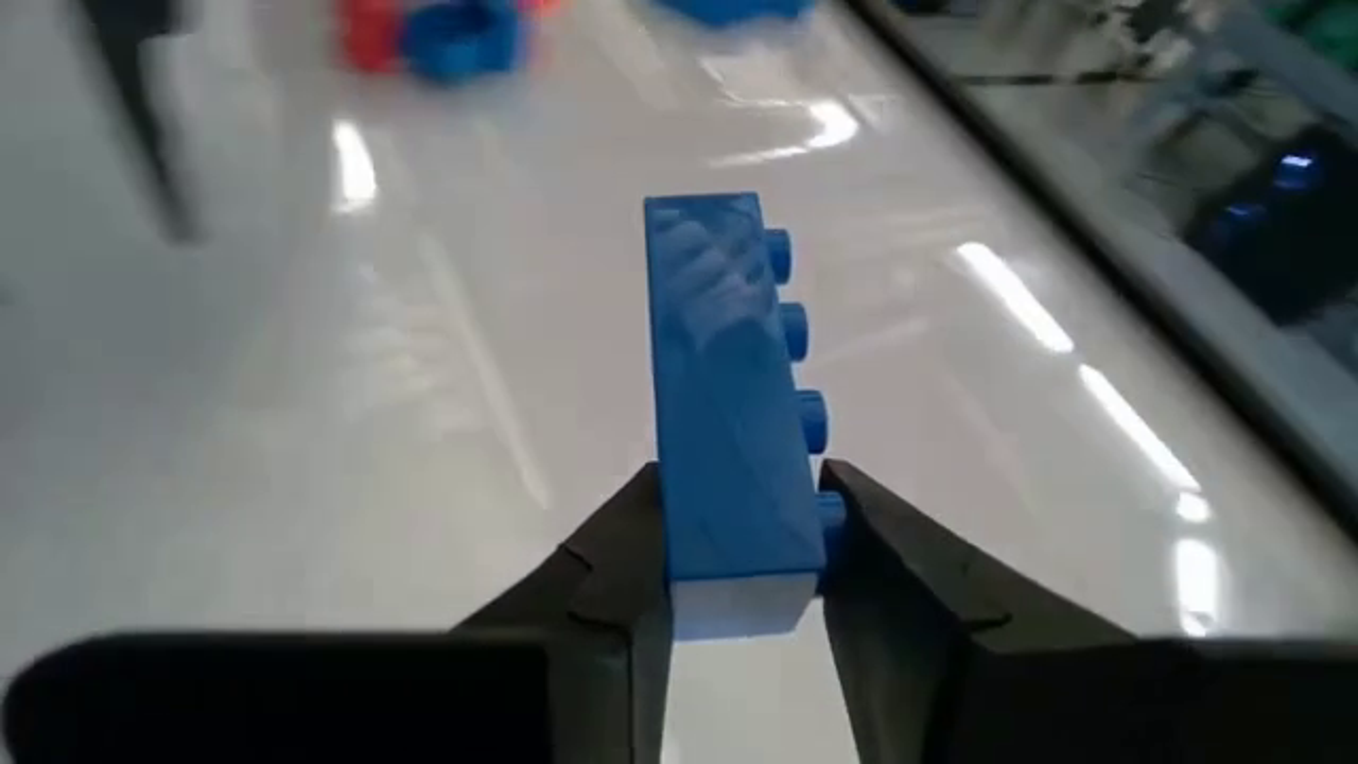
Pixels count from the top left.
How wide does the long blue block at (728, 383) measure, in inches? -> Approximately 0.9 in.
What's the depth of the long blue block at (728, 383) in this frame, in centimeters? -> Roughly 9.3 cm.
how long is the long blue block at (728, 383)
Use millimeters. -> Maybe 68 mm.
